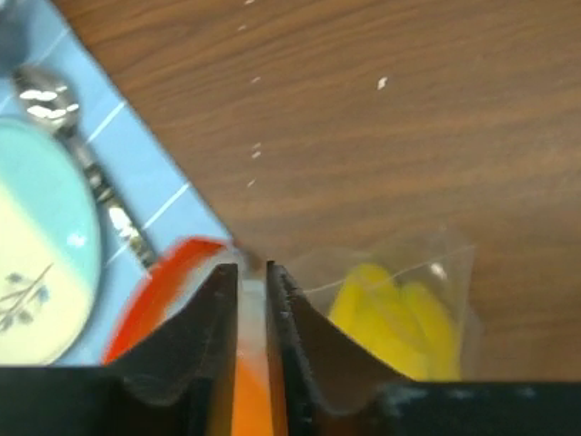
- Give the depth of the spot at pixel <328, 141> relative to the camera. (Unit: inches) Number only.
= 14.4
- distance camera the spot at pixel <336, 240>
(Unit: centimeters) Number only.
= 36.4
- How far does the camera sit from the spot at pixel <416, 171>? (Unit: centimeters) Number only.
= 34.9
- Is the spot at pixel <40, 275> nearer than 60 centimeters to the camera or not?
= yep
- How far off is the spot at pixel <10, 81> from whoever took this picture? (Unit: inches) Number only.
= 16.1
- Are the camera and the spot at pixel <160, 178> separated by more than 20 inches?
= nope
